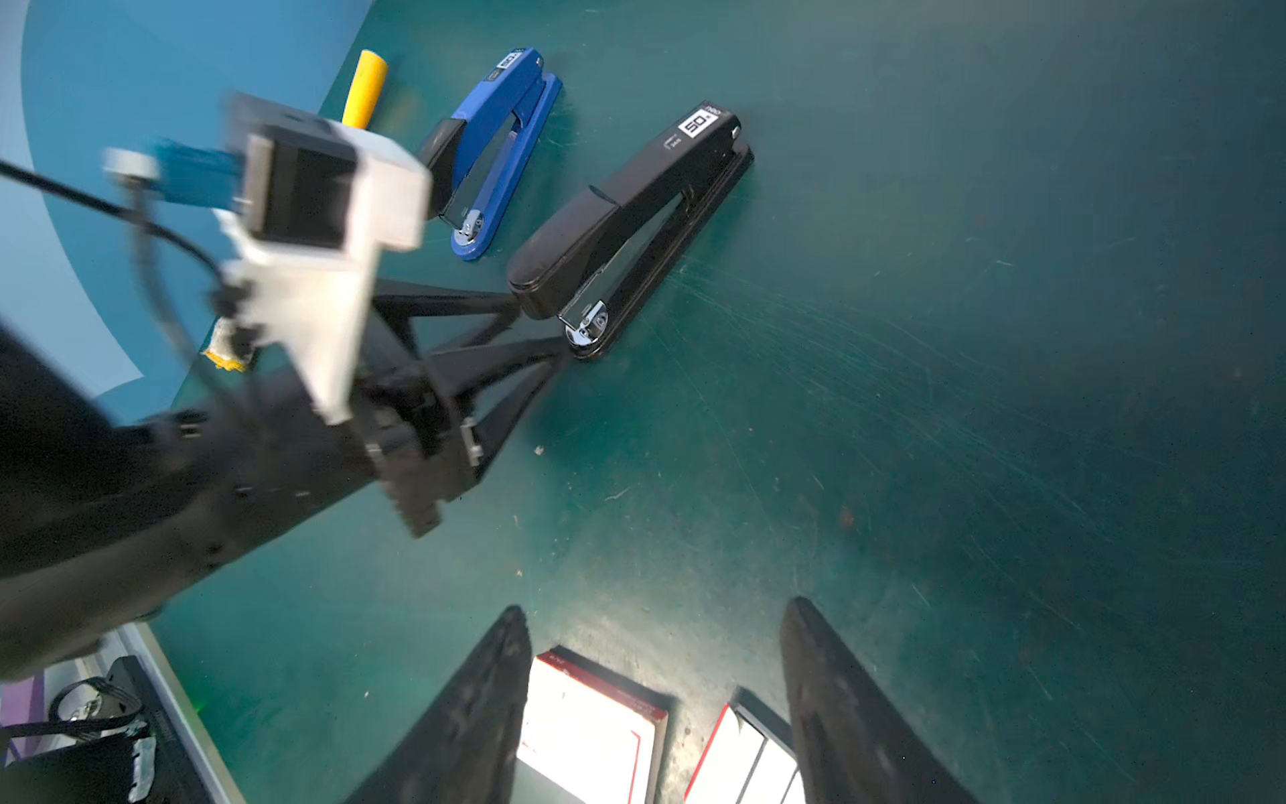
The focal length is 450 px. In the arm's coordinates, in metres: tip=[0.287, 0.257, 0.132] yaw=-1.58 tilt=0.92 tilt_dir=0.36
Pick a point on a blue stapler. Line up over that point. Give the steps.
Blue stapler: at (475, 152)
Spot straight below the gripper: (758, 588)
Error right in the picture: about -0.164 m
Error up in the picture: about 0.260 m
Picture right, in the arm's axes = (cos(yaw), sin(yaw)) = (cos(-1.58), sin(-1.58)) = (-0.009, -1.000)
Picture up, in the arm's axes = (-sin(yaw), cos(yaw)) = (1.000, -0.009)
Move = error right * picture right + error up * picture up = -0.164 * (-0.009, -1.000) + 0.260 * (1.000, -0.009) = (0.261, 0.162) m
Target = tip + move = (0.287, 0.257) + (0.261, 0.162) = (0.548, 0.419) m
Distance to move = sqrt(0.261^2 + 0.162^2) = 0.307 m
Lined up already (within 0.02 m)? 0.307 >= 0.02, so no
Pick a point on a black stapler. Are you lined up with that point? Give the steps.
Black stapler: at (690, 165)
Spot straight below the gripper: (758, 588)
Error right in the picture: about -0.011 m
Error up in the picture: about 0.192 m
Picture right, in the arm's axes = (cos(yaw), sin(yaw)) = (cos(-1.58), sin(-1.58)) = (-0.009, -1.000)
Picture up, in the arm's axes = (-sin(yaw), cos(yaw)) = (1.000, -0.009)
Move = error right * picture right + error up * picture up = -0.011 * (-0.009, -1.000) + 0.192 * (1.000, -0.009) = (0.192, 0.009) m
Target = tip + move = (0.287, 0.257) + (0.192, 0.009) = (0.479, 0.266) m
Distance to move = sqrt(0.192^2 + 0.009^2) = 0.192 m
Lined up (within 0.02 m)? 0.192 >= 0.02, so no
